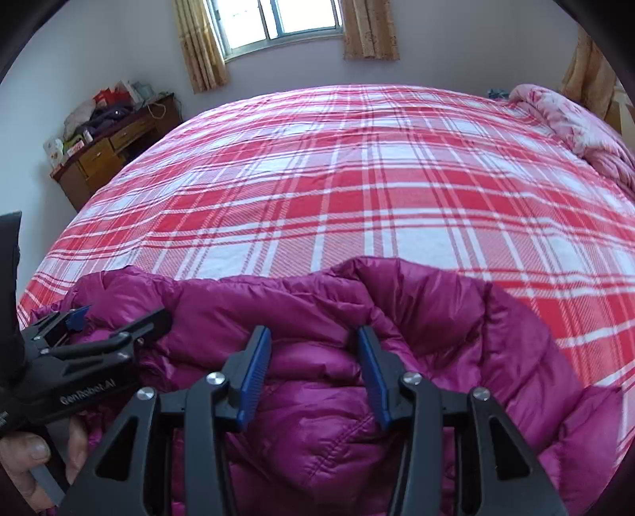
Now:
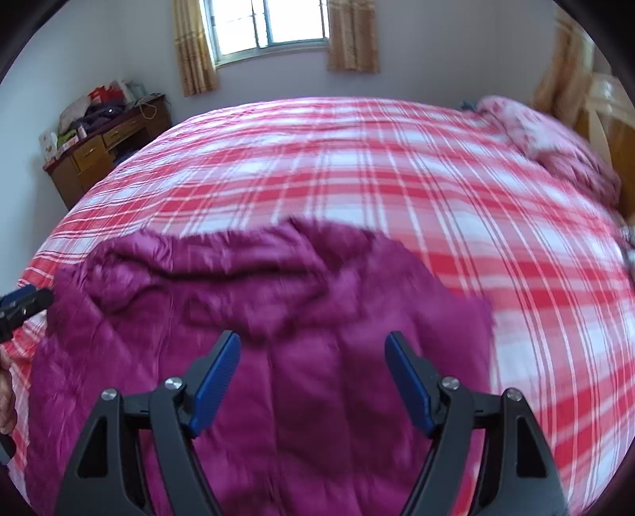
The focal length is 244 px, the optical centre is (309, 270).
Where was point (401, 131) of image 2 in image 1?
[449, 119]
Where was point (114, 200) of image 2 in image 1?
[110, 211]
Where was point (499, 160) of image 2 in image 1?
[555, 158]
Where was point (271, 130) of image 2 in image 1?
[293, 119]
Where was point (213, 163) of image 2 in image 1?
[224, 161]
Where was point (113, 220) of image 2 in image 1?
[105, 239]
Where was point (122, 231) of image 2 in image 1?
[111, 256]
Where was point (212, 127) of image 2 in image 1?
[223, 120]
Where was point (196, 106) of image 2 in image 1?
[207, 102]
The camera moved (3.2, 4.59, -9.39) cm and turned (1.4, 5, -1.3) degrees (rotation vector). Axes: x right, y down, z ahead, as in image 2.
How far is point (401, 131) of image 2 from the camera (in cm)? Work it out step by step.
In image 1: (449, 119)
Lens distortion: too large to triangulate
Depth ≈ 48.0 cm
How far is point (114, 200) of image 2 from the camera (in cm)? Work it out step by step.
In image 1: (110, 211)
Lens distortion: too large to triangulate
Depth ≈ 41.0 cm
